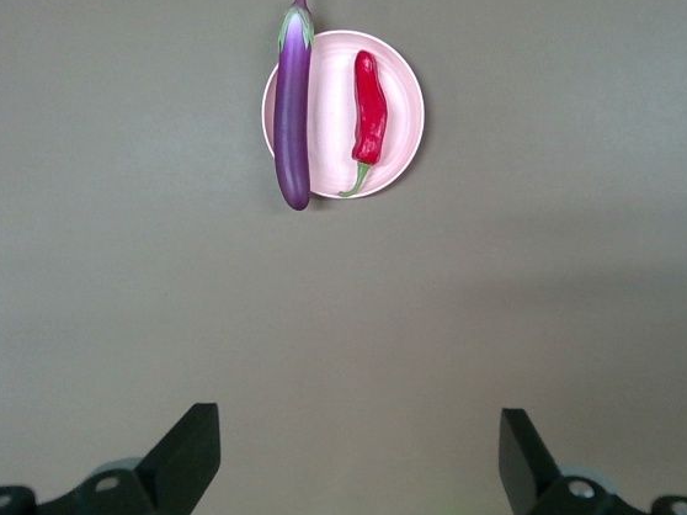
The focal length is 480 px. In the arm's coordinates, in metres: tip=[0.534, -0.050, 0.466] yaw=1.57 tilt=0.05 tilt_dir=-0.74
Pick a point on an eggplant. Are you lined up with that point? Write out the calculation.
Eggplant: at (292, 110)
Going straight down, the gripper lands at: (395, 257)
Gap right in the picture ~ -0.111 m
Gap up in the picture ~ 0.180 m
Picture right, in the arm's axes = (cos(yaw), sin(yaw)) = (cos(1.57), sin(1.57)) = (0.001, 1.000)
Picture up, in the arm's axes = (-sin(yaw), cos(yaw)) = (-1.000, 0.001)
Move = gap right * picture right + gap up * picture up = -0.111 * (0.001, 1.000) + 0.180 * (-1.000, 0.001) = (-0.180, -0.111) m
Target = tip + move = (0.534, -0.050) + (-0.180, -0.111) = (0.354, -0.161) m
Length of the move = sqrt((-0.180)**2 + (-0.111)**2) = 0.211 m
Lined up (within 0.02 m)? 0.211 >= 0.02, so no
